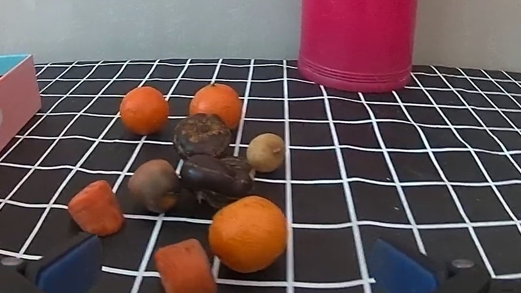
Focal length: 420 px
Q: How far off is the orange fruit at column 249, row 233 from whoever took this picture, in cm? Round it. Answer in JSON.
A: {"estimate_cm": 19}
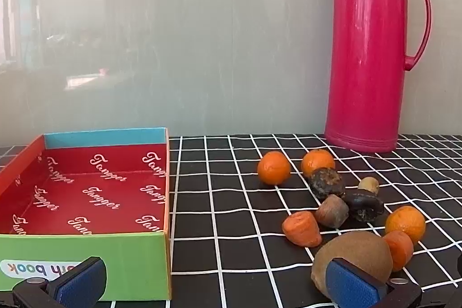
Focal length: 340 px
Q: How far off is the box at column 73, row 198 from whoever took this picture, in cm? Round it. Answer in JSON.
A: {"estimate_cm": 35}
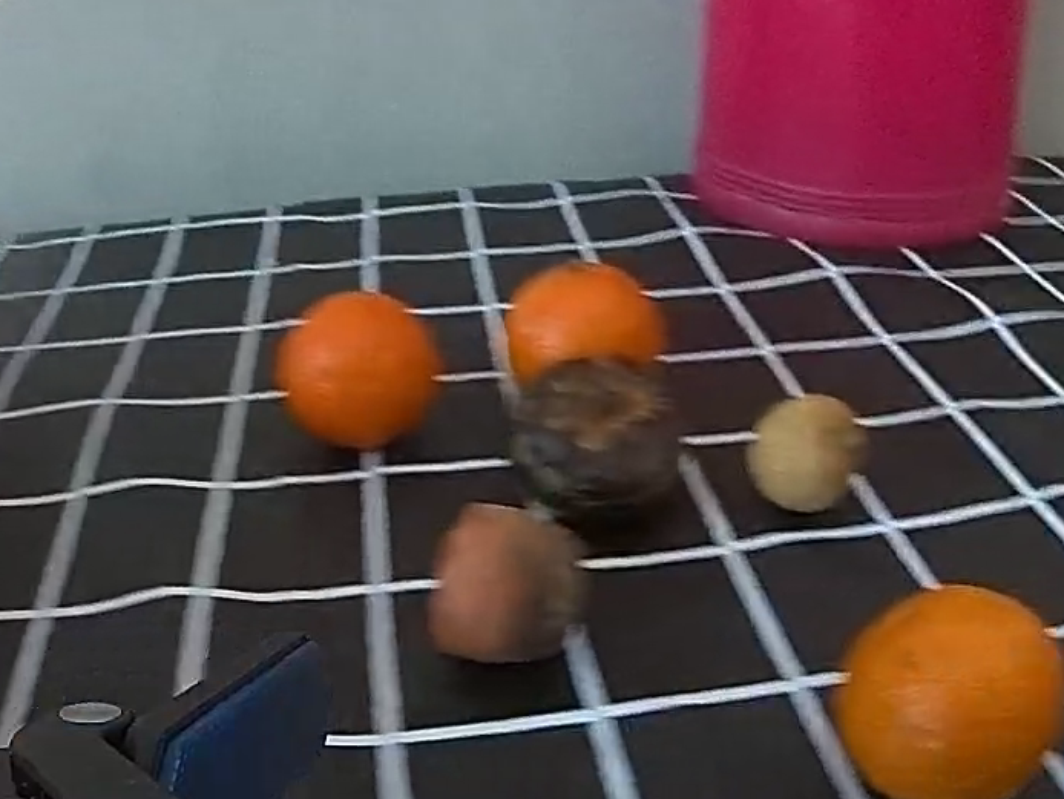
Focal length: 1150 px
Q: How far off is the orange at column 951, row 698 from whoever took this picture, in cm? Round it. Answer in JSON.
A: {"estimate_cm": 17}
